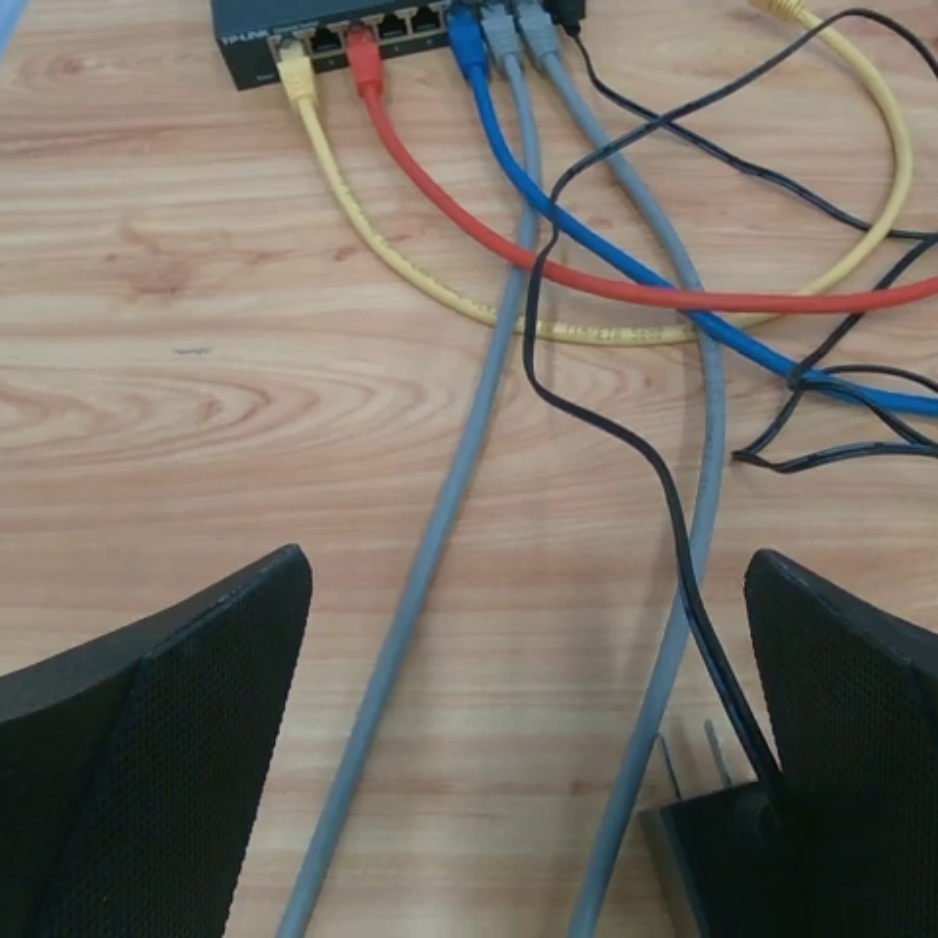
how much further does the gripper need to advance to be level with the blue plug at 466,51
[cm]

25.7

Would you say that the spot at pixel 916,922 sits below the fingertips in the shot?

yes

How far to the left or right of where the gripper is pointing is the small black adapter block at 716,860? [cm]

3.2 to the right

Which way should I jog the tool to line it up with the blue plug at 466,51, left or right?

left

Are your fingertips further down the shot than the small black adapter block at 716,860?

no

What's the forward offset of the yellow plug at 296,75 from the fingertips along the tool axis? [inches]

9.6

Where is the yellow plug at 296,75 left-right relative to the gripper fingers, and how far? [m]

0.097 to the left

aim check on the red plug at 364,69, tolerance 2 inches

no

